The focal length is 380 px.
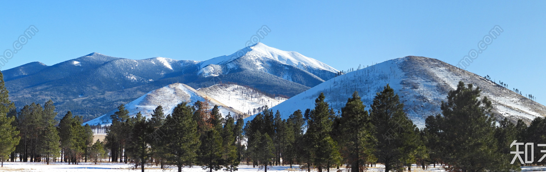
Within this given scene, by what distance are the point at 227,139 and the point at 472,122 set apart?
44.9 meters

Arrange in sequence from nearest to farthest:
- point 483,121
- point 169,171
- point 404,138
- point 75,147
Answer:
point 483,121
point 404,138
point 169,171
point 75,147

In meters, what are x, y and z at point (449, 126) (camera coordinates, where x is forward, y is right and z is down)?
(27.38, 12.40, 2.88)

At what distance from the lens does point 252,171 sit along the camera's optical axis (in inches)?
2631

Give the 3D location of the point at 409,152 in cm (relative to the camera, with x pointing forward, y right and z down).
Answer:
(3779, 1329, 652)

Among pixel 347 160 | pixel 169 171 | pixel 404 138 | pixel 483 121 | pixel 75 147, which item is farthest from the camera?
pixel 75 147

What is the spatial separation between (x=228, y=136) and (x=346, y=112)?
26.9 metres

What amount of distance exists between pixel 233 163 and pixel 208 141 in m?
4.07

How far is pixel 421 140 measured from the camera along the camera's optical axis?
6409cm

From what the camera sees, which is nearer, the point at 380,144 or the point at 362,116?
the point at 380,144

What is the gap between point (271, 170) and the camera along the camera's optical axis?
70.8 m

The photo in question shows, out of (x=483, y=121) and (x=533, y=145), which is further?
(x=533, y=145)

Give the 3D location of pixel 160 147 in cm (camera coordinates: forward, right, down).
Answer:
(4648, -1396, 761)

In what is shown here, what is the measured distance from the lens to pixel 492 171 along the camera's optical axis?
26385 millimetres

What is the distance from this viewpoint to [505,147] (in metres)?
36.6

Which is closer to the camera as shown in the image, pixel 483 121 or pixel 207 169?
pixel 483 121

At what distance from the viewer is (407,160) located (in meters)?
38.0

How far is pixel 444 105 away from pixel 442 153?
11.3ft

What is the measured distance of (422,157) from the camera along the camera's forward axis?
6964 centimetres

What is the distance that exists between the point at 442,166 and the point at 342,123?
21.5m

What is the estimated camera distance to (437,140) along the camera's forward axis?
27.9 meters

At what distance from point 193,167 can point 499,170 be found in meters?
62.4

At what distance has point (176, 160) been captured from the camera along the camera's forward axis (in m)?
45.6
